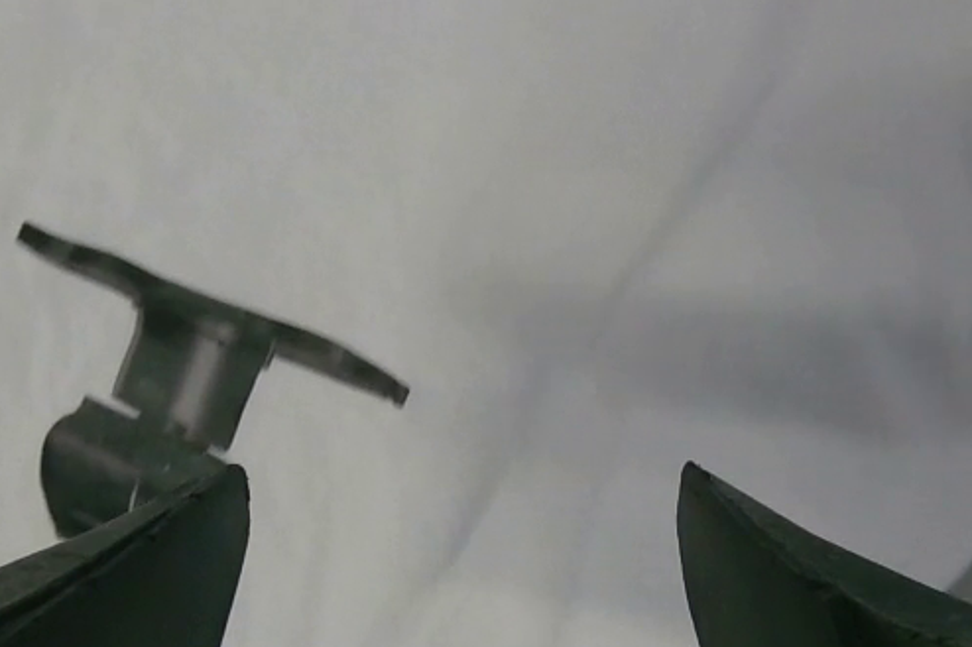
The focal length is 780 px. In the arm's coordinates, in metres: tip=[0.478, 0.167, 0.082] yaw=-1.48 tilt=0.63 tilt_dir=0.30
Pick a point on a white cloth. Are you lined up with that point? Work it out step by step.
White cloth: pixel (727, 195)
Where the gripper would land if it went straight down: (504, 396)
Error right in the image ≈ 0.055 m
Error up in the image ≈ 0.053 m
Image right, in the arm's axes = (cos(yaw), sin(yaw)) = (cos(-1.48), sin(-1.48)) = (0.091, -0.996)
Image up, in the arm's axes = (-sin(yaw), cos(yaw)) = (0.996, 0.091)
Move = error right × image right + error up × image up = 0.055 × (0.091, -0.996) + 0.053 × (0.996, 0.091) = (0.058, -0.050) m
Goal = tip + move = (0.478, 0.167) + (0.058, -0.050) = (0.536, 0.117) m
Length of the move = √(0.058² + (-0.050)²) = 0.077 m
Lined up (within 0.02 m)? 0.077 ≥ 0.02, so no
